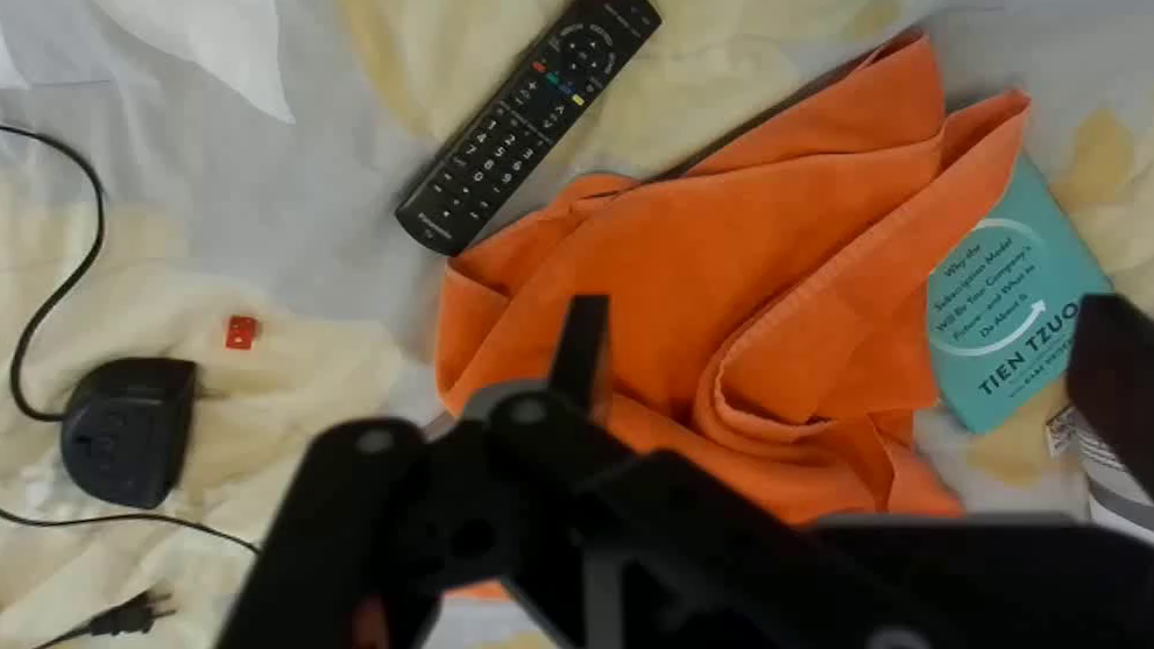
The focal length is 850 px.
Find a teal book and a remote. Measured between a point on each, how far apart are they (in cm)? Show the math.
Teal book: pixel (1006, 324), depth ~ 65.2 cm
Remote: pixel (529, 114), depth ~ 52.9 cm
Offset in the image plane ~ 37.2 cm
Depth offset = 65.2 - 52.9 = 12.3 cm
Total distance = sqrt(offset in the image plane**2 + depth offset**2) = sqrt(37.2**2 + 12.3**2) = 39.2 cm
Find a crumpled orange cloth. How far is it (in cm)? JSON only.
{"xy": [680, 275], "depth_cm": 56.5}
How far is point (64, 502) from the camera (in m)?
0.555
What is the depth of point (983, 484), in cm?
72.1
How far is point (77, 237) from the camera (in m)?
0.514
